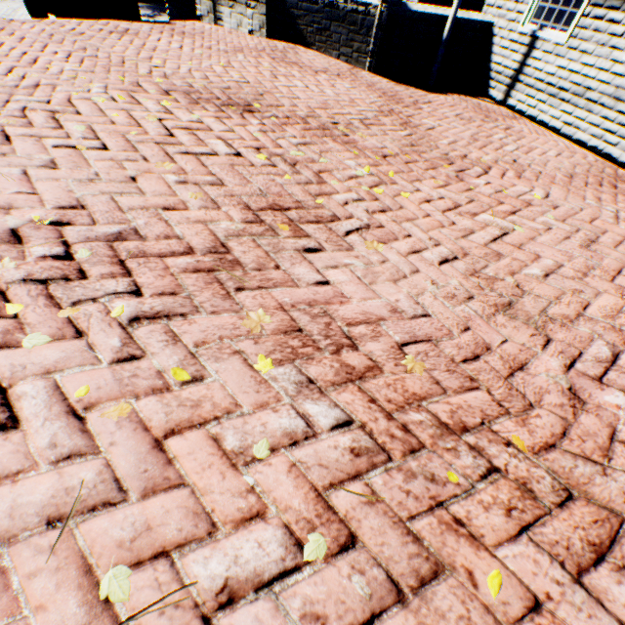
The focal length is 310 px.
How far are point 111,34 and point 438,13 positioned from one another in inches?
213

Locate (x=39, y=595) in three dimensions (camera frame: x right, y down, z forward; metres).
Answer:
(-0.78, 0.80, 0.89)

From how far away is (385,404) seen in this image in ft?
4.81

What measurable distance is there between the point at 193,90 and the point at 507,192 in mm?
3638

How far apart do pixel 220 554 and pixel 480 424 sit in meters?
1.23

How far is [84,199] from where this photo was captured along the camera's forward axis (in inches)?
80.1

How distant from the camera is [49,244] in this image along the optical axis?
174 cm

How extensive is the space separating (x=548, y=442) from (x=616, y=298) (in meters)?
1.62

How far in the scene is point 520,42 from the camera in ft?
17.8

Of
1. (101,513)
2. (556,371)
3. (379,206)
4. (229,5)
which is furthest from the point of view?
(229,5)

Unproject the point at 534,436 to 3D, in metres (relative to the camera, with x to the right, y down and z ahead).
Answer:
(1.07, 0.59, 1.50)

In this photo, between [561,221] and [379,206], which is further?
[561,221]

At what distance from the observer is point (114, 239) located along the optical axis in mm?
1853

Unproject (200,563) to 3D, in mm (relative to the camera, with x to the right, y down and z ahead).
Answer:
(-355, 798, 992)

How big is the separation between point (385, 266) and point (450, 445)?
1177 millimetres

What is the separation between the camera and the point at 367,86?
508 cm

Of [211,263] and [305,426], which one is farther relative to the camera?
[211,263]

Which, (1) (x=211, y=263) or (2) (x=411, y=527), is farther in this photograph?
(1) (x=211, y=263)

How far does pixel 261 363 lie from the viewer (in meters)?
1.49

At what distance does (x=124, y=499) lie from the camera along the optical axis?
1.06m

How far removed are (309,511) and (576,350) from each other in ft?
6.17

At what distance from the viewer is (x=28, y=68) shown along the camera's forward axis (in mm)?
3340

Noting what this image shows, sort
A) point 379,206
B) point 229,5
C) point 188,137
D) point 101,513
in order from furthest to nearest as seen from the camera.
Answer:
point 229,5 → point 188,137 → point 379,206 → point 101,513
